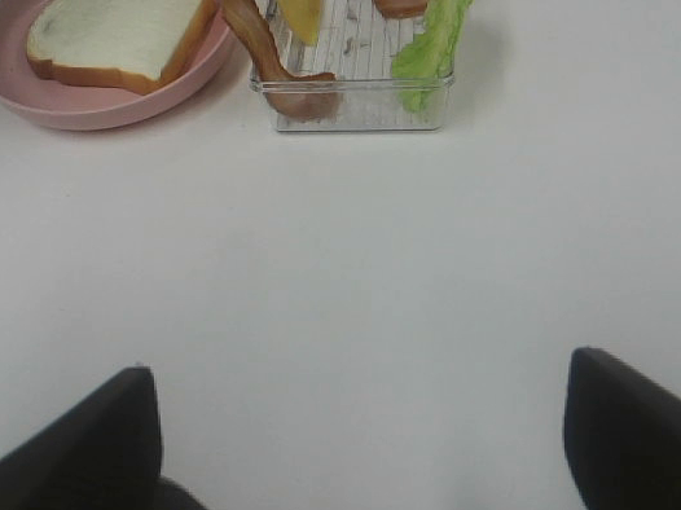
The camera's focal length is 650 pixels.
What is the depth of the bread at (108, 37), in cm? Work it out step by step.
Physical span ≈ 13.7 cm
Edges: (28, 31), (199, 44)
Span in pixels = √((199 − 28)² + (44 − 31)²) = 171 px
Depth = focal length × physical span ÷ span in pixels = 650 × 13.7 ÷ 171 = 52.1 cm
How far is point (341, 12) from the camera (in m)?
0.524
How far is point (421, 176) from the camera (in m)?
0.416
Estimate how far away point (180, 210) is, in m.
0.417
